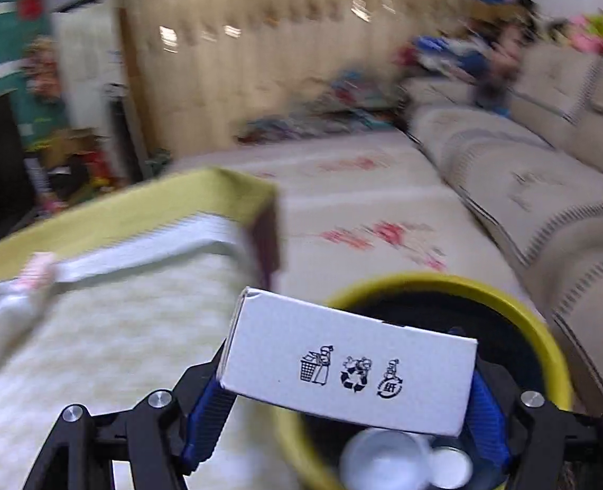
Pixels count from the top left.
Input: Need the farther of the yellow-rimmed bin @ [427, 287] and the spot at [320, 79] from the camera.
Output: spot at [320, 79]
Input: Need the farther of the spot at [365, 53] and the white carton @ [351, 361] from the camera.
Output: spot at [365, 53]
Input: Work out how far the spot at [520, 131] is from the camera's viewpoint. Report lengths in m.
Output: 1.319
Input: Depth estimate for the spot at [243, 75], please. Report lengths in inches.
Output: 100.5
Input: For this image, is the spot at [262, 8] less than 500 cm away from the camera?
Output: yes
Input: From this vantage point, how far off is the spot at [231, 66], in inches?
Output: 98.0
